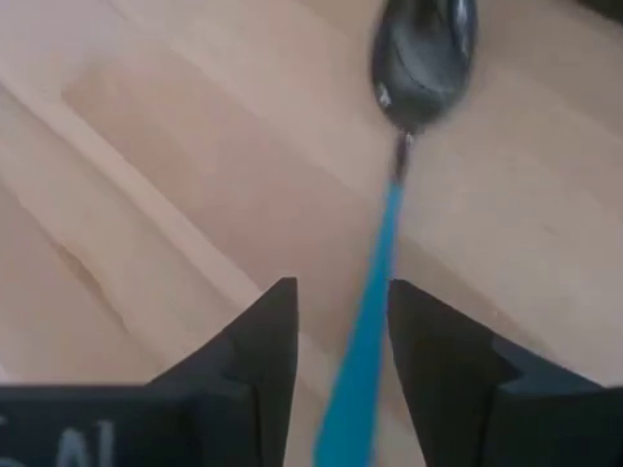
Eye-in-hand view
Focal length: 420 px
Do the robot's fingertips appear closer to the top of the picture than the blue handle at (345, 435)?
yes
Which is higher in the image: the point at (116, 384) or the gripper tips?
the gripper tips
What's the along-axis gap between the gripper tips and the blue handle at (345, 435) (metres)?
0.007m
